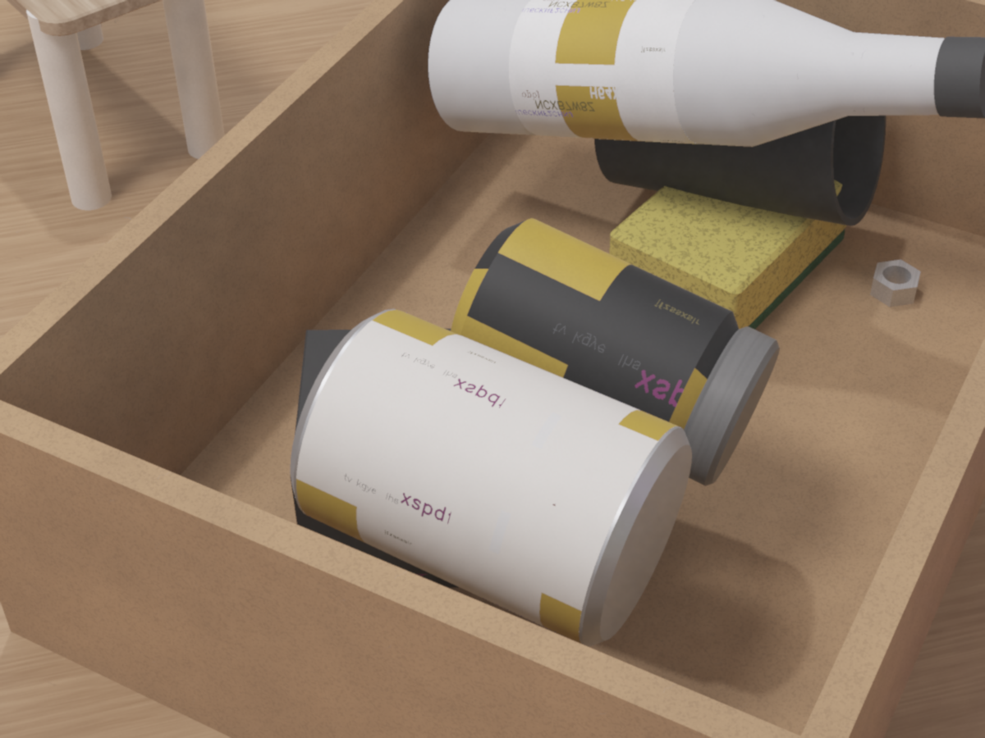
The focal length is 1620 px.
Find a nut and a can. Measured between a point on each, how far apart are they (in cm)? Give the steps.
Nut: at (901, 280), depth ≈ 73.0 cm
Can: at (490, 473), depth ≈ 48.0 cm
Difference across the image ≈ 19.8 cm
Depth difference = 73.0 - 48.0 = 25.0 cm
Straight-line distance = √(difference across the image² + depth difference²) = √(19.8² + 25.0²) = 31.9 cm
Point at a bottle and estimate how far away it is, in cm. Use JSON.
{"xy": [684, 70], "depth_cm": 63.5}
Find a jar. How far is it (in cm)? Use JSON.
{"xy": [620, 335], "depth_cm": 54.4}
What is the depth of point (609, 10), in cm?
66.0
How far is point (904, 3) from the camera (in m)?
0.700
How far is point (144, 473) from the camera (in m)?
0.493
